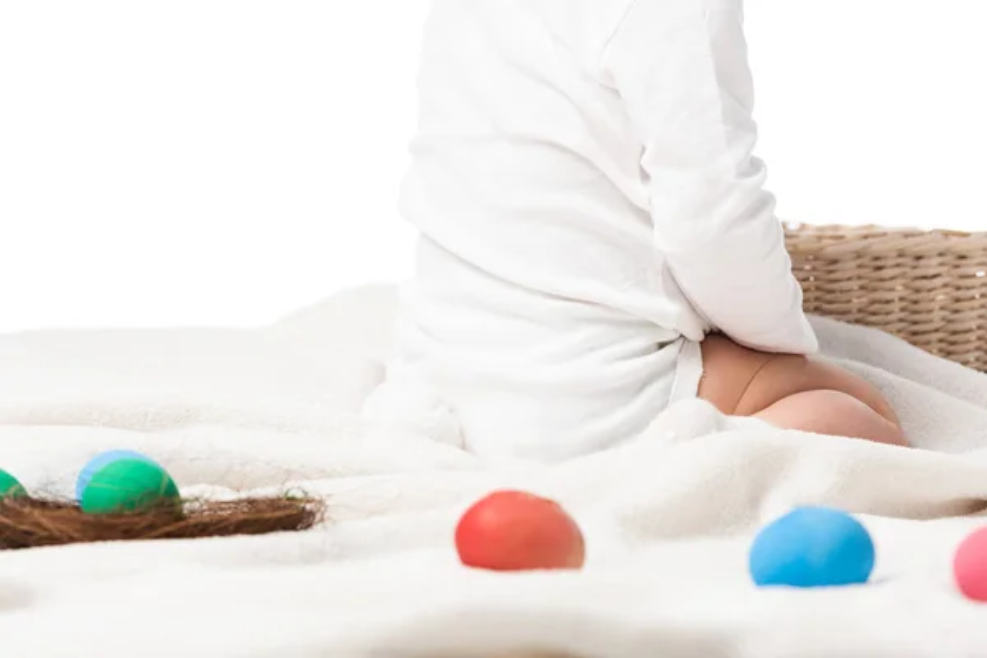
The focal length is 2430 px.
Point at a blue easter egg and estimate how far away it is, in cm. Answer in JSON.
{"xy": [813, 550], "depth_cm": 111.7}
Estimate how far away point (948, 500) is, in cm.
142.8
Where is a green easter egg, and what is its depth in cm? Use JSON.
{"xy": [127, 487], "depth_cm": 125.6}
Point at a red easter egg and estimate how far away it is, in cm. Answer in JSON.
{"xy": [518, 535], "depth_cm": 113.1}
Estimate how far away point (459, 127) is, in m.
1.677
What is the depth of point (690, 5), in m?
1.539
